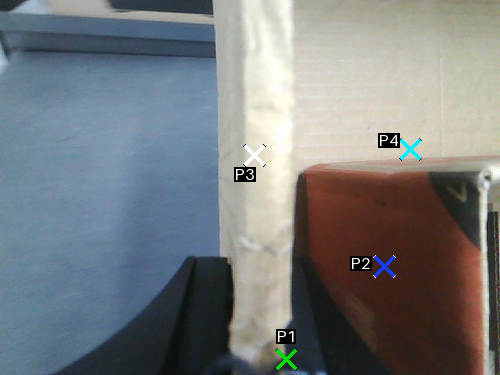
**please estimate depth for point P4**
0.265 meters

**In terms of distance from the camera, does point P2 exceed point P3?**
yes

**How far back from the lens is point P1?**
0.068 meters

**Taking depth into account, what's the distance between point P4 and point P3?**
0.222 meters

